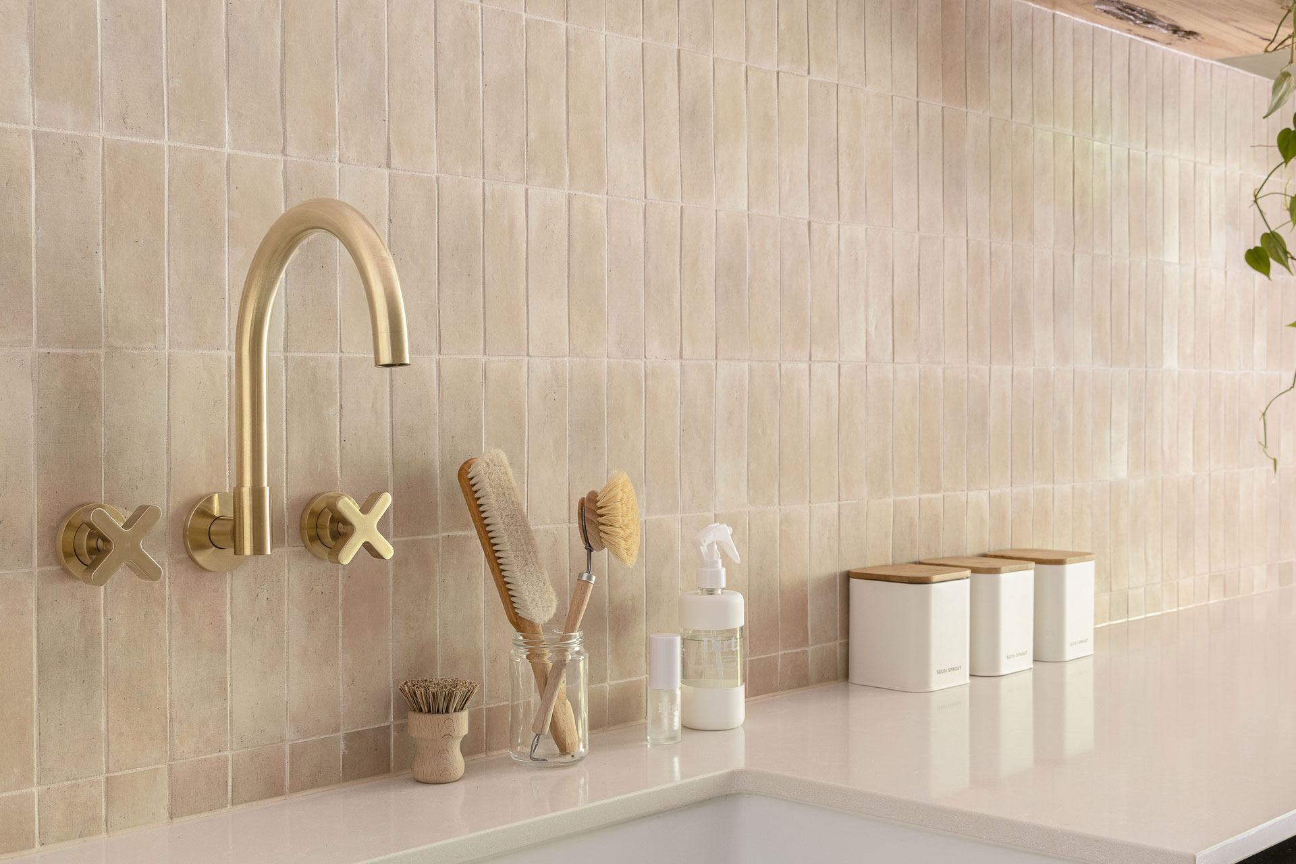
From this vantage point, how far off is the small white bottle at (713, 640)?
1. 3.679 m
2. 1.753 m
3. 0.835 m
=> 2
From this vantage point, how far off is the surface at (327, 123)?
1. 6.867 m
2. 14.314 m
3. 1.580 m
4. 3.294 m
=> 3
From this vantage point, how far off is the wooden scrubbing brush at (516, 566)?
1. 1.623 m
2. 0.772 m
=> 1
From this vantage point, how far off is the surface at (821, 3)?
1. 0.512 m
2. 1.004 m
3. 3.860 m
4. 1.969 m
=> 4
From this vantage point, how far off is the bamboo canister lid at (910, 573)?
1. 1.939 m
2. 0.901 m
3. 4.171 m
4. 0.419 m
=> 1
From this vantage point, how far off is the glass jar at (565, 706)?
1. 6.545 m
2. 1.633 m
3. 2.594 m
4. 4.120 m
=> 2
